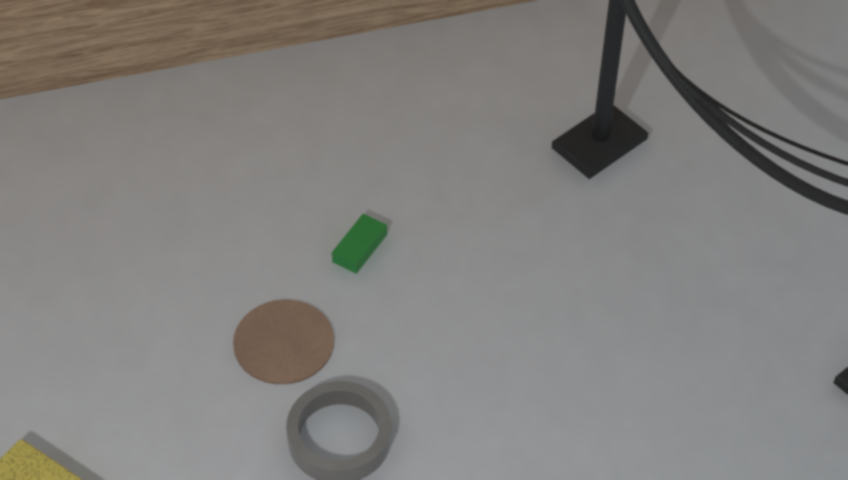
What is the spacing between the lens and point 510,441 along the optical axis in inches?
63.01

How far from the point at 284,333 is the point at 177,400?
125 millimetres

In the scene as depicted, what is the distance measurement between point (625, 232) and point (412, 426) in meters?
0.323

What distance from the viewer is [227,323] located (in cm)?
168.3

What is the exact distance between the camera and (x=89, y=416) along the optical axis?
5.298ft

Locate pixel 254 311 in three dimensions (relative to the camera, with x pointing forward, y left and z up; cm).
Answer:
(168.7, 16.9, -7.1)

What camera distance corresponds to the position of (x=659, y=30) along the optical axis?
1.941 metres

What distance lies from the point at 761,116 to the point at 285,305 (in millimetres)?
573

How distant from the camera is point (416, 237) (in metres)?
1.752

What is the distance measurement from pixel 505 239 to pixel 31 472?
53.4cm

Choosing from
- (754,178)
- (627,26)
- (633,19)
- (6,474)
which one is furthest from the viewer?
(627,26)

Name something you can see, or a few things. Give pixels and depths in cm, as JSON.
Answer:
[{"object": "block", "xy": [359, 243], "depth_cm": 172.5}]

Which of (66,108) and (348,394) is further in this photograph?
(66,108)

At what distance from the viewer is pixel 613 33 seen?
1687 mm

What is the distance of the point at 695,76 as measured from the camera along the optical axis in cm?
189.6

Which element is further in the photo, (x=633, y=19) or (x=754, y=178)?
(x=754, y=178)

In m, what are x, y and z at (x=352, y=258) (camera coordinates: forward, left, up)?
(1.713, 0.072, -0.019)

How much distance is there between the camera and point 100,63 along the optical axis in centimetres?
186.6
